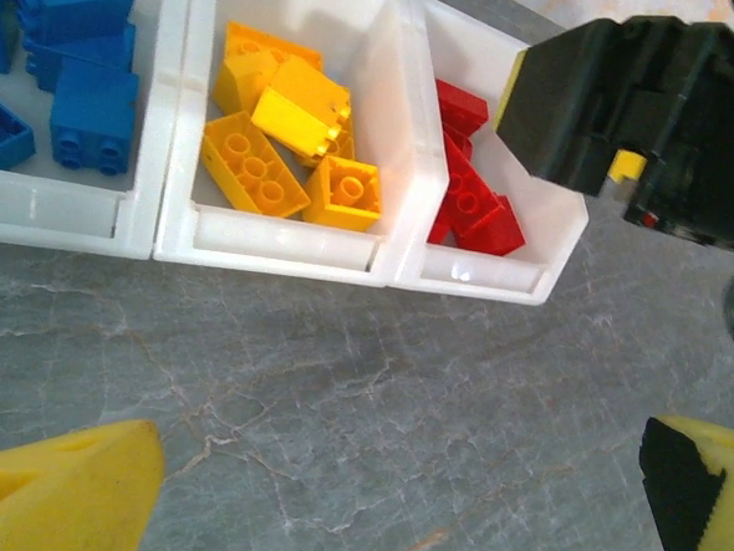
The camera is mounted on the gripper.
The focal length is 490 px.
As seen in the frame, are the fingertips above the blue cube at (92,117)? No.
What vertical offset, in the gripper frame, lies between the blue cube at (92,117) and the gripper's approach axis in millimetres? Nudge it 35 mm up.
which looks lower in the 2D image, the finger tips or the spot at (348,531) The spot at (348,531) is lower in the 2D image.
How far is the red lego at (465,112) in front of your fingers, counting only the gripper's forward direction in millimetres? Looks like 305 mm.
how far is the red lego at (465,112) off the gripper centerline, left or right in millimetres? Roughly 49 mm right.
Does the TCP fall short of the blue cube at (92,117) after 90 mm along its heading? Yes.
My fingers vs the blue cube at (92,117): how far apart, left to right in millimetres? Just about 139 mm left.
